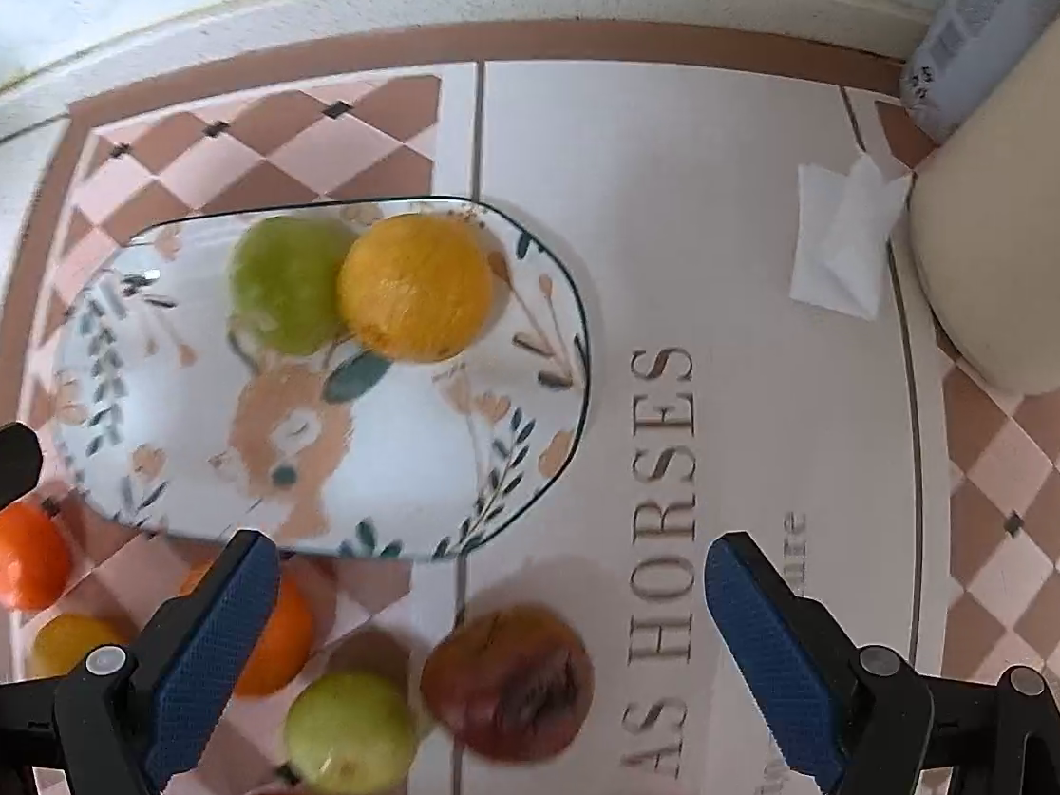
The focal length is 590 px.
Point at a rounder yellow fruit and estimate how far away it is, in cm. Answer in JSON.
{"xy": [417, 283], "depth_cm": 21.1}
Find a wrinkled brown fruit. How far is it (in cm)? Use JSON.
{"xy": [512, 681], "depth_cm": 18.1}
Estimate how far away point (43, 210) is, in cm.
32.5
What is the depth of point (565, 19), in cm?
31.0
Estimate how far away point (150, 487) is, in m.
0.255
